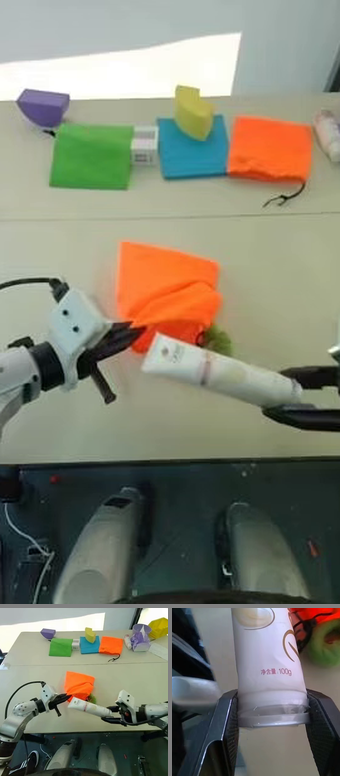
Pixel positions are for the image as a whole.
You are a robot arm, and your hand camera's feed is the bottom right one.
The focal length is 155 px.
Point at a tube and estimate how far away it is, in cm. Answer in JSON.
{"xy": [265, 648], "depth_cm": 8.7}
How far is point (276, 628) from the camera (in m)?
0.09
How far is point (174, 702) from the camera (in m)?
0.34
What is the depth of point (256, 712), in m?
0.07
